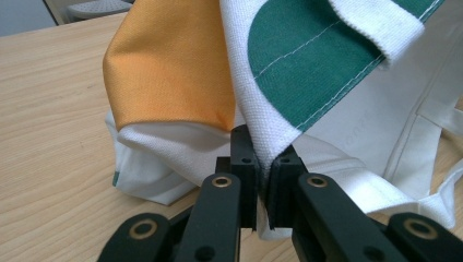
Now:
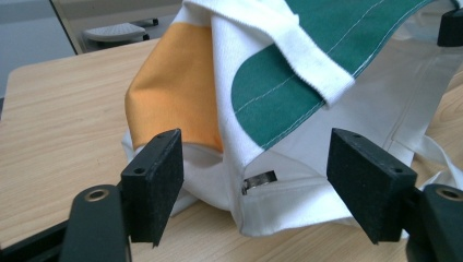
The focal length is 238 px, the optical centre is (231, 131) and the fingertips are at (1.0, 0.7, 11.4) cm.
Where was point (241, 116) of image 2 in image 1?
[265, 81]
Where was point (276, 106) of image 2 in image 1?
[313, 66]
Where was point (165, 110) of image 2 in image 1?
[154, 80]
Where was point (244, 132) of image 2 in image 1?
[270, 105]
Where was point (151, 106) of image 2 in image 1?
[136, 75]
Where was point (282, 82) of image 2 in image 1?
[318, 33]
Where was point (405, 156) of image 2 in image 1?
[432, 133]
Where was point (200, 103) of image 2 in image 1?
[199, 71]
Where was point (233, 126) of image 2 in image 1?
[253, 96]
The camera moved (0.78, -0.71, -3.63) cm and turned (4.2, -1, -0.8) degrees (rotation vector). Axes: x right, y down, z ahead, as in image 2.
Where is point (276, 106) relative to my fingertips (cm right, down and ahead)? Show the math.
Same point in image 1: (313, 66)
Lens distortion: small
Corrected for the turn = (313, 66) rotated by (-4.2, 1, 0.8) degrees = (317, 85)
Disparity in x = 317 − 276 = 41 px
Pixels from centre = 317 − 231 = 86 px
Depth = (focal length × move right − pixels from centre × move ahead) ÷ disparity = (238 × 0.78 − 86 × (-3.63)) ÷ 41 = (185.64 − (-312.18)) ÷ 41 = 497.82 ÷ 41 = 12.1 cm
Right of the camera = (x − centre x) × depth ÷ focal length = (276 − 231) × 12.1 ÷ 238 = 2.3 cm
Down from the camera = (y − centre y) × depth ÷ focal length = (106 − 131) × 12.1 ÷ 238 = -1.3 cm
Offset = (right, down, depth) − fingertips = (2.3, -1.3, 12.1) − (1.0, 0.7, 11.4) = (1.3, -2.0, 0.7) cm
Would closing now pinch that exact spot? maybe
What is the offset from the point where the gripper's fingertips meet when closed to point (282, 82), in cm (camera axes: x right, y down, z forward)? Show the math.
Same point in image 1: (318, 33)
Lens distortion: small
Corrected for the turn = (318, 33) rotated by (-4.2, 1, 0.8) degrees = (322, 53)
Disparity in x = 322 − 282 = 40 px
Pixels from centre = 322 − 231 = 91 px
Depth = (focal length × move right − pixels from centre × move ahead) ÷ disparity = (238 × 0.78 − 91 × (-3.63)) ÷ 40 = (185.64 − (-330.33)) ÷ 40 = 515.97 ÷ 40 = 12.9 cm
Right of the camera = (x − centre x) × depth ÷ focal length = (282 − 231) × 12.9 ÷ 238 = 2.8 cm
Down from the camera = (y − centre y) × depth ÷ focal length = (82 − 131) × 12.9 ÷ 238 = -2.7 cm
Offset = (right, down, depth) − fingertips = (2.8, -2.7, 12.9) − (1.0, 0.7, 11.4) = (1.8, -3.4, 1.5) cm
Would closing now pinch that exact spot? no
